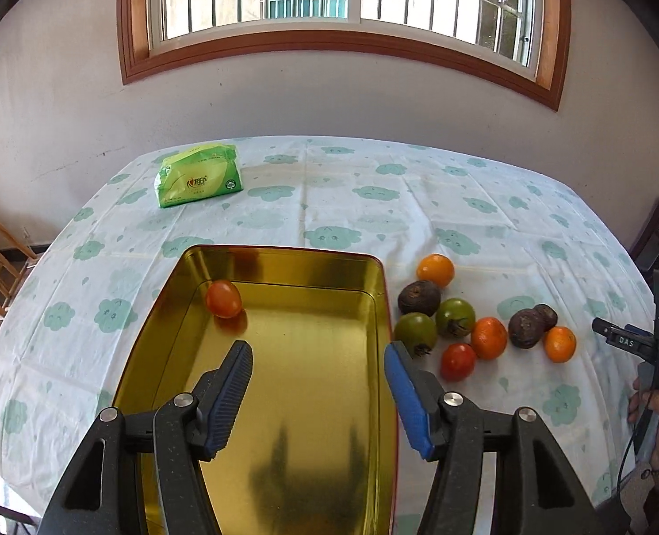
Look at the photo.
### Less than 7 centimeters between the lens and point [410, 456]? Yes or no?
No.

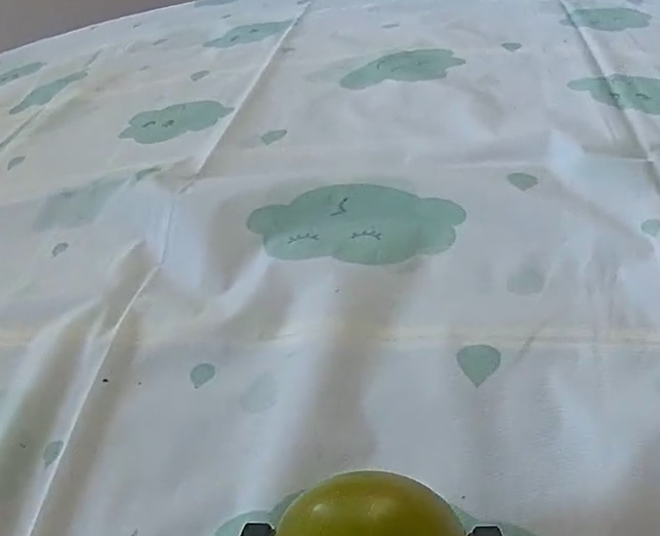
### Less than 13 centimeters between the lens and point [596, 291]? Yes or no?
No.

